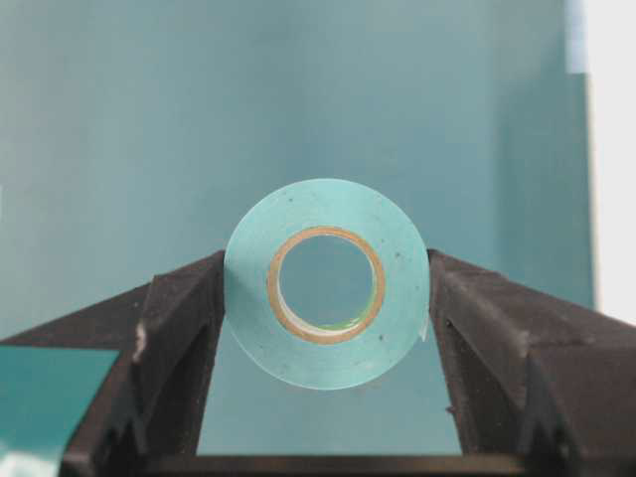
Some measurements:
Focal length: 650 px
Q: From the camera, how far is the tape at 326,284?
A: 0.338 meters
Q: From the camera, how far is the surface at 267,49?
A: 0.347 meters
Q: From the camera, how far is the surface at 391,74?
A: 0.347 meters
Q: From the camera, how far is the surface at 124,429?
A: 0.089 meters
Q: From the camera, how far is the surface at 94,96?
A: 0.343 meters
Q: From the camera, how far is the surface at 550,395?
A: 0.087 meters
